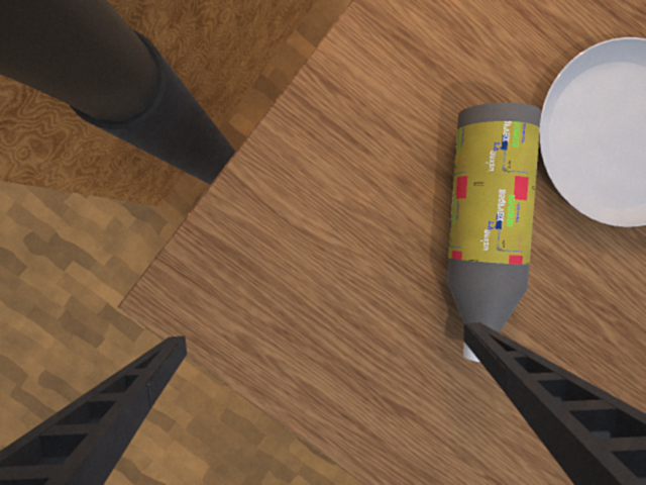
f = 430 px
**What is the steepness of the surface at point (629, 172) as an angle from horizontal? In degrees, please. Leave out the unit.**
0

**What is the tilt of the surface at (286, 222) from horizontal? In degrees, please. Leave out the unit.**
0

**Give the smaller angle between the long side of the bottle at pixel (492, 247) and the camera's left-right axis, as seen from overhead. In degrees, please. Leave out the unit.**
87

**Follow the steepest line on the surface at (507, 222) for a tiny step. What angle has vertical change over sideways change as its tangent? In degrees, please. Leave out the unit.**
3

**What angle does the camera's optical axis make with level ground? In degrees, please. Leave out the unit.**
86

